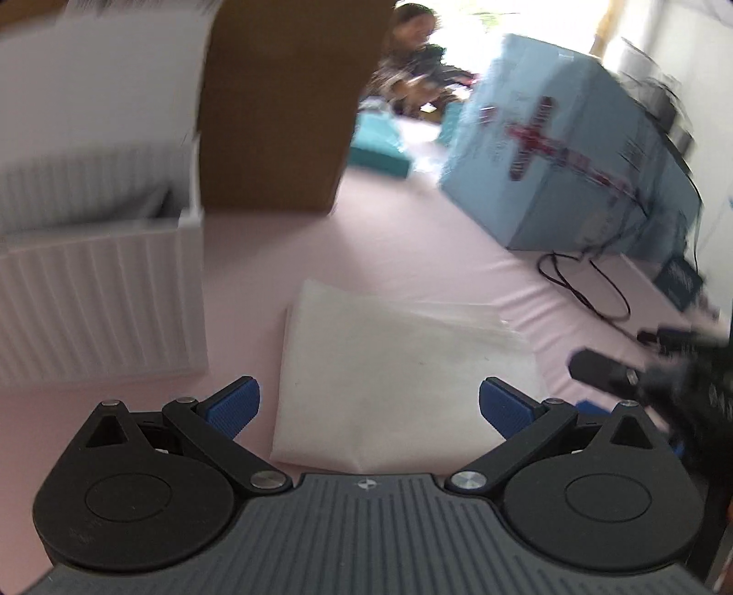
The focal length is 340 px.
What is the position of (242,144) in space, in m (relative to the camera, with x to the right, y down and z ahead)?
(-0.107, -0.131, 0.256)

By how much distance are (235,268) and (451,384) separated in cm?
17.7

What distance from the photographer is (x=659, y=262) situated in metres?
0.80

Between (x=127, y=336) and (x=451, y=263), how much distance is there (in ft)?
0.98

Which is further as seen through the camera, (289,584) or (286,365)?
(286,365)

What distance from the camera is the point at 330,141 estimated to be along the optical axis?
0.938 feet

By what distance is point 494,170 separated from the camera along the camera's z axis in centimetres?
41.1

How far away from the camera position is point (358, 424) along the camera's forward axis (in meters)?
0.18

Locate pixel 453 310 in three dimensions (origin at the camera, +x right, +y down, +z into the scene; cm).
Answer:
(7.3, 1.0, 28.5)

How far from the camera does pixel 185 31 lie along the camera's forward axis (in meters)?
0.15

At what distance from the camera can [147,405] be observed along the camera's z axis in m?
0.15

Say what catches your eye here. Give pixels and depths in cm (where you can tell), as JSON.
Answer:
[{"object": "pink tablecloth", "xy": [412, 229], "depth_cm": 37.8}, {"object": "big light-blue carton", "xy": [564, 156], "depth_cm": 33.8}, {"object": "brown cardboard box", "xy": [275, 105], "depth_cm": 24.2}, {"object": "white ribbed box", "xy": [101, 302], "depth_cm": 11.7}, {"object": "black cable", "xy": [582, 284]}]

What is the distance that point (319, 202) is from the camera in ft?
1.09

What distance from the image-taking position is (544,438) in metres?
0.07

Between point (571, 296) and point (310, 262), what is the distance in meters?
0.32

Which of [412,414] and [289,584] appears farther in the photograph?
[412,414]

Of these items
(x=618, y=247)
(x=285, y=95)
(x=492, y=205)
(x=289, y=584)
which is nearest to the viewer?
(x=289, y=584)

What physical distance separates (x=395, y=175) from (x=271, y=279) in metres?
0.33
